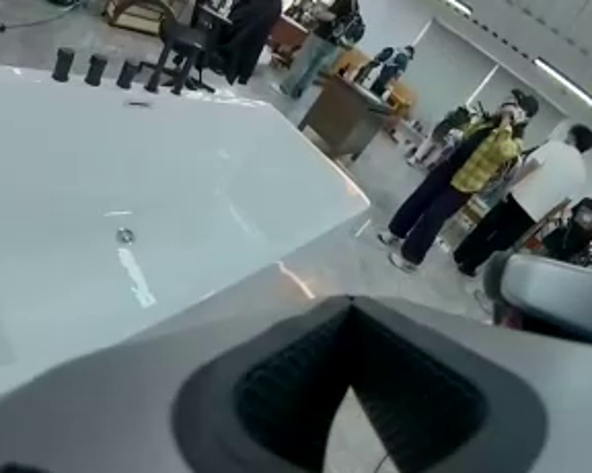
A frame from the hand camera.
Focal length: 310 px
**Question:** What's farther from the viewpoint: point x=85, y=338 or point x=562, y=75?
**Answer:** Point x=562, y=75

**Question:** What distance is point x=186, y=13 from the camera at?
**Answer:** 2.51 metres

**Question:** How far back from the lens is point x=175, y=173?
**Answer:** 1.14 metres

